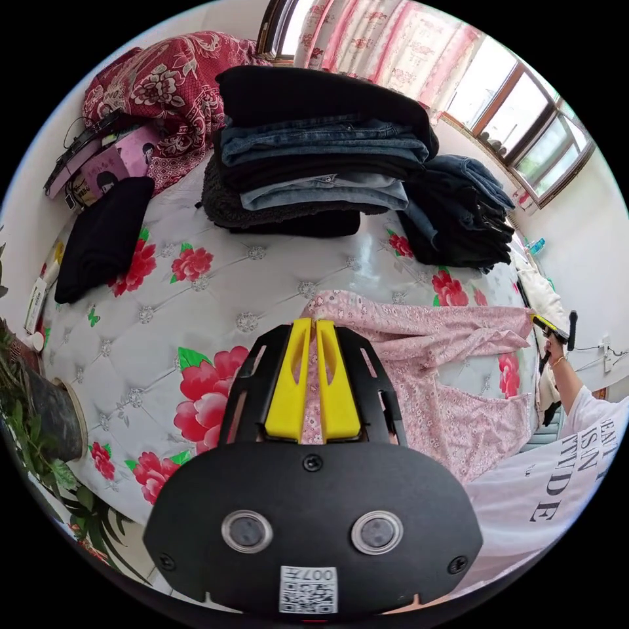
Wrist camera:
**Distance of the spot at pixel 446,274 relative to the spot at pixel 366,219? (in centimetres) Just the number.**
27.7

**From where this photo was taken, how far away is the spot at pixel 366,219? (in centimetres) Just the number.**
43.7

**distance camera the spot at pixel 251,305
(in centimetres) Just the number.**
29.7

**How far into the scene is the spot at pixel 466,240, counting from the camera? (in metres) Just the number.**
0.353

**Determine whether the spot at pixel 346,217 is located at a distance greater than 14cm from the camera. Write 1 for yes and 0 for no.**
1

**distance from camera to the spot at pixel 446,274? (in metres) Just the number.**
0.443

